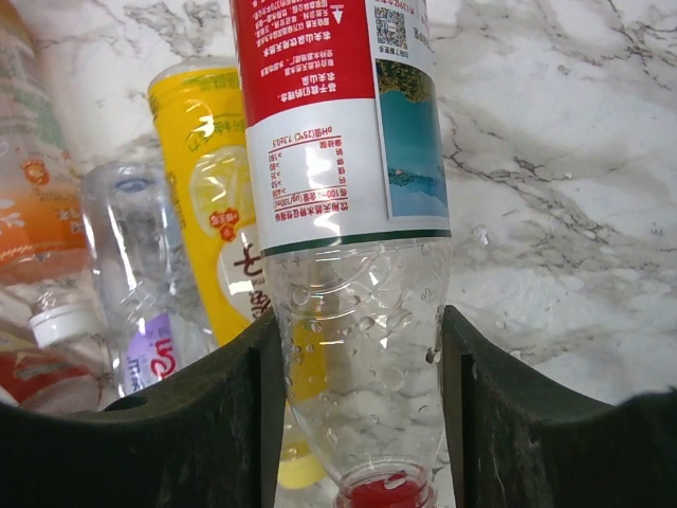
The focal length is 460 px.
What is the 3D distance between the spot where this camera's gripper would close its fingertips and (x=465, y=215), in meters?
0.137

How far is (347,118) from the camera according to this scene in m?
0.117

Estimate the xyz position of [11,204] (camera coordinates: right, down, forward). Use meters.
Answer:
(-0.167, -0.025, 0.252)

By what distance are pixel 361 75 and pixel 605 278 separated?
20.1cm

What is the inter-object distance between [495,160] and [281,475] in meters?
0.208

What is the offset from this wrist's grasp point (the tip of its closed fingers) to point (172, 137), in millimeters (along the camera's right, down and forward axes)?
(-87, -75, 80)

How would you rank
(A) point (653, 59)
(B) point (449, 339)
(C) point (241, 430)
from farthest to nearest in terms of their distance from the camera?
(A) point (653, 59) → (B) point (449, 339) → (C) point (241, 430)

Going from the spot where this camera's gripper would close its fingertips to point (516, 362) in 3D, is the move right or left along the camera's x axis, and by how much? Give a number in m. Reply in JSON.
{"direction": "right", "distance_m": 0.028}

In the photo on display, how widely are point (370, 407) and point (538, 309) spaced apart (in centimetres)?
16.3

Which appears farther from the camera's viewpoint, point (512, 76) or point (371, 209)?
point (512, 76)

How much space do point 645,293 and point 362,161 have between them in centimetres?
21.0

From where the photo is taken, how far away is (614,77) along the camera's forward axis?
9.83 inches

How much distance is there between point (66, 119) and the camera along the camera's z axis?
320 mm

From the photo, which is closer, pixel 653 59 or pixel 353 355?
pixel 353 355

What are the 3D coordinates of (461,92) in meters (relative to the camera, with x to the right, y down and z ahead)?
(0.074, -0.096, 0.267)

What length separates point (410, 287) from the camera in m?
0.122

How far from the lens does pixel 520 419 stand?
0.056m

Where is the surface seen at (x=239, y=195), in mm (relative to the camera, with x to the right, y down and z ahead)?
(-46, -28, 221)

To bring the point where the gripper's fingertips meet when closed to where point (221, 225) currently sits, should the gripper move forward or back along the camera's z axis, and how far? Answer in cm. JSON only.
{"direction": "forward", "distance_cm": 7.3}

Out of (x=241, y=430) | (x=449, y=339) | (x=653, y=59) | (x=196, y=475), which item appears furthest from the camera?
(x=653, y=59)

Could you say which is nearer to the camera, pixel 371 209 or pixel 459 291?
pixel 371 209

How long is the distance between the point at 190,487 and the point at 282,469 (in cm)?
18.5

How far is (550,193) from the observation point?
0.253 metres

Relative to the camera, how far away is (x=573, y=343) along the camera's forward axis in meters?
0.244

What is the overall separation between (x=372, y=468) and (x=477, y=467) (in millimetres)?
55

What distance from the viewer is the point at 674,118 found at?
24.1 cm

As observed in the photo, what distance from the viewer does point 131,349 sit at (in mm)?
238
